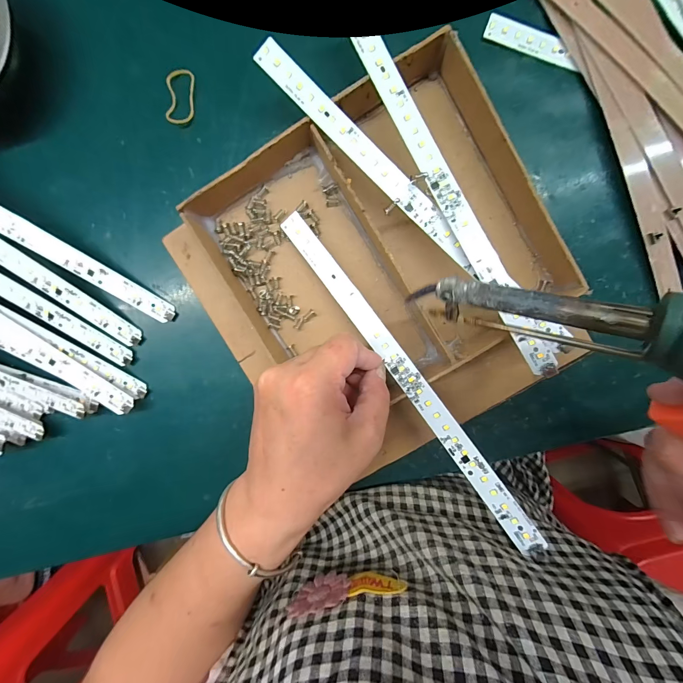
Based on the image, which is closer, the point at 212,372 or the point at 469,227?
the point at 469,227

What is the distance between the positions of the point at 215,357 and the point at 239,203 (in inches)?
5.00

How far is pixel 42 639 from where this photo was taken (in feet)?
2.282

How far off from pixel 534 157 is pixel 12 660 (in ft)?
4.056

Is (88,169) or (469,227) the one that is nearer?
(469,227)

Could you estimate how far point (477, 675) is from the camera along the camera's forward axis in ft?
0.479

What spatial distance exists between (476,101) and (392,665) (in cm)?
33.0

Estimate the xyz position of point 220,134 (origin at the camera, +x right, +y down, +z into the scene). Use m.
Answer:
(-0.097, -0.166, 0.254)

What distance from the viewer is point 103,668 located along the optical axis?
214mm

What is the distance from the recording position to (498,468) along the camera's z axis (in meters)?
0.351

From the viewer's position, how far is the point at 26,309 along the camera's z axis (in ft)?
0.830

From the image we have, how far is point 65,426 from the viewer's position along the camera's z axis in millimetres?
277

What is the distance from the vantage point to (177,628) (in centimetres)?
19.7

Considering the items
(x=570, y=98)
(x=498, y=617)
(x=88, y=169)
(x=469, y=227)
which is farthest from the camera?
(x=88, y=169)

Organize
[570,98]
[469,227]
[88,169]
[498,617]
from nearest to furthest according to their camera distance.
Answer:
[498,617]
[469,227]
[570,98]
[88,169]

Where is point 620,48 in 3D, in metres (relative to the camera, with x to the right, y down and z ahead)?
(0.198, -0.207, 0.223)

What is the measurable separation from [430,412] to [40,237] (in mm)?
322

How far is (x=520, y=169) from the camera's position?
213mm

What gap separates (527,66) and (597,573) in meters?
0.348

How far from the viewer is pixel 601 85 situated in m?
0.229

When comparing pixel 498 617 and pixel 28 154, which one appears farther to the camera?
pixel 28 154

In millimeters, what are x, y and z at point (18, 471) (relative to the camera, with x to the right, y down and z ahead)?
(-288, 116, 281)

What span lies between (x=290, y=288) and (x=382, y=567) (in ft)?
0.703
